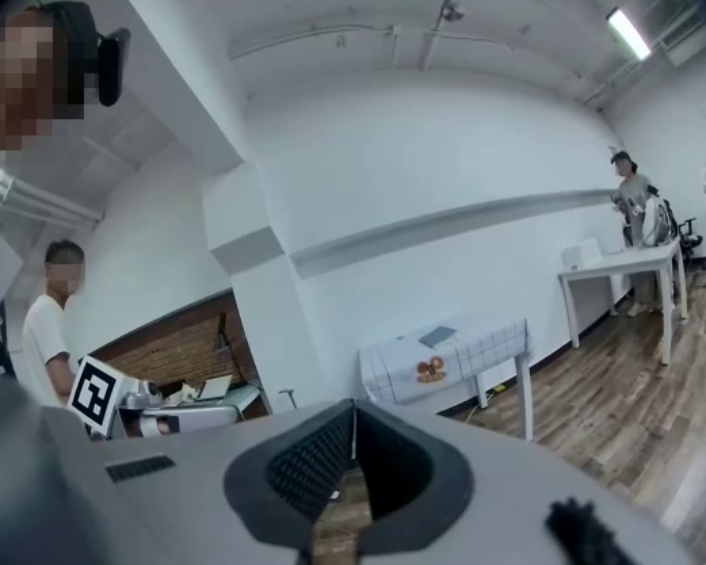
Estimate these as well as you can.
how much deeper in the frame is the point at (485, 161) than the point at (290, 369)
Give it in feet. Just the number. 0.6
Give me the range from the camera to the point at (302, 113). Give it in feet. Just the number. 4.3
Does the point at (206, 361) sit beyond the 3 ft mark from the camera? Yes.
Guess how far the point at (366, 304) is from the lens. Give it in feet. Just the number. 4.4
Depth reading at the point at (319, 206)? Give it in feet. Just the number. 4.1
